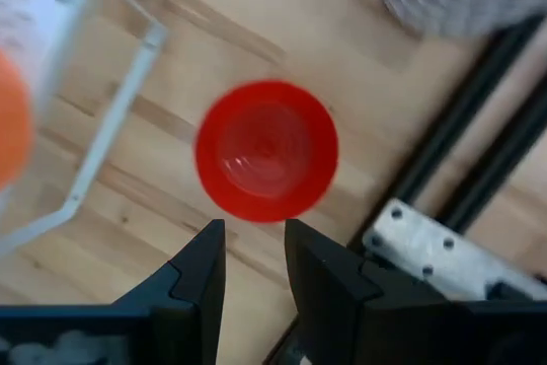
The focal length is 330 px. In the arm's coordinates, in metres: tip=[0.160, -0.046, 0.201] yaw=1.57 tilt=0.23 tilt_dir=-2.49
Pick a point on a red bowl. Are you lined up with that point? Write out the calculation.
Red bowl: pixel (265, 150)
Going straight down, the gripper lands at: (274, 162)
Gap right in the picture ~ -0.008 m
Gap up in the picture ~ 0.010 m
Picture right, in the arm's axes = (cos(yaw), sin(yaw)) = (cos(1.57), sin(1.57)) = (0.001, 1.000)
Picture up, in the arm's axes = (-sin(yaw), cos(yaw)) = (-1.000, 0.001)
Move = gap right * picture right + gap up * picture up = -0.008 * (0.001, 1.000) + 0.010 * (-1.000, 0.001) = (-0.010, -0.008) m
Goal = tip + move = (0.160, -0.046) + (-0.010, -0.008) = (0.150, -0.054) m
Length of the move = sqrt((-0.010)**2 + (-0.008)**2) = 0.013 m
Lined up (within 0.02 m)? 0.013 < 0.02, so yes
